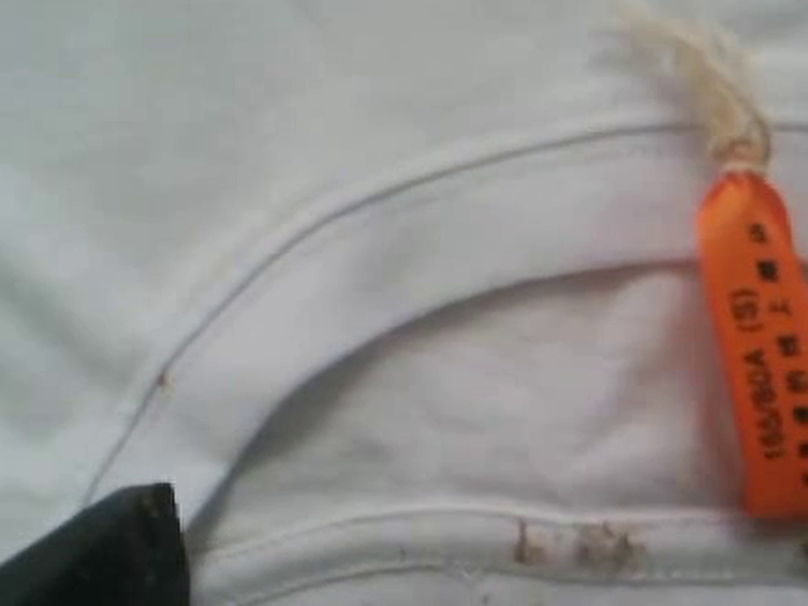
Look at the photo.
What's the distance from my viewpoint to the collar located at (494, 267)? A rough figure will do.
13 centimeters.

up or down, gripper frame, gripper line to the collar located at (494, 267), how far
A rough figure will do.
Up by 3 centimeters.

